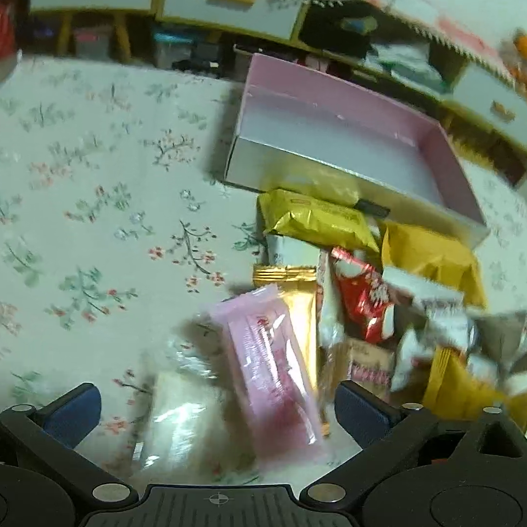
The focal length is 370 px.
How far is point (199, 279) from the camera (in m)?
0.240
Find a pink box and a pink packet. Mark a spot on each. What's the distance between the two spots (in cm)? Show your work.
Pink box: at (313, 133), depth ~ 35.5 cm
Pink packet: at (264, 353), depth ~ 17.9 cm
Difference in the image plane ~ 21.6 cm
Depth difference = 35.5 - 17.9 = 17.6 cm
Straight-line distance = sqrt(difference in the image plane**2 + depth difference**2) = sqrt(21.6**2 + 17.6**2) = 27.9 cm
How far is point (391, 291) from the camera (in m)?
0.219
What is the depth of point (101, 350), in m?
0.203
